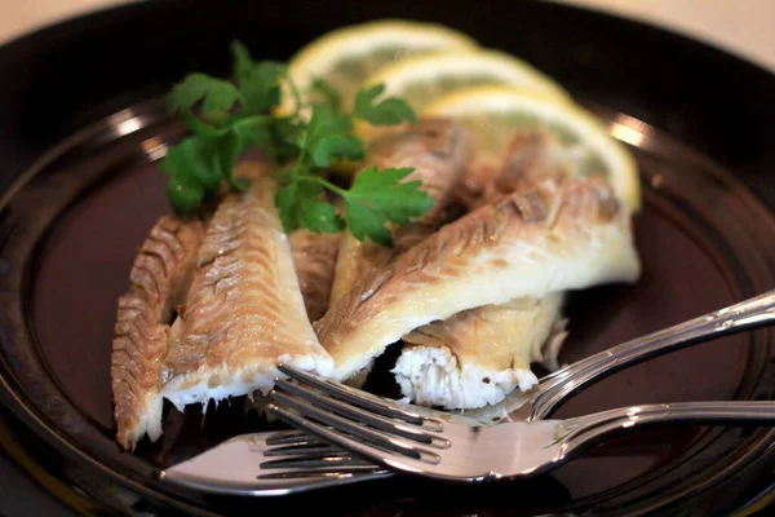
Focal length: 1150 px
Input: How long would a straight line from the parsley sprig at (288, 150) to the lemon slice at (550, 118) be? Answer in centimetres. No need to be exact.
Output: My estimate is 9 cm.
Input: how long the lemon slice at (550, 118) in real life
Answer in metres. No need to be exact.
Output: Around 0.07 m long.
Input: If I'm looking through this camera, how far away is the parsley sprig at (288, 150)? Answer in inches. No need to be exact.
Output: Roughly 14 in.
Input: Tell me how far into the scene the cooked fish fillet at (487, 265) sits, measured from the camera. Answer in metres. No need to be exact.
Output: The depth is 0.30 m.
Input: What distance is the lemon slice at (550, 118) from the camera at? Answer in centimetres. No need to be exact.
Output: 37 cm, roughly.
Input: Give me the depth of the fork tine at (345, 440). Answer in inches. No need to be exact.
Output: Somewhere near 10 in.
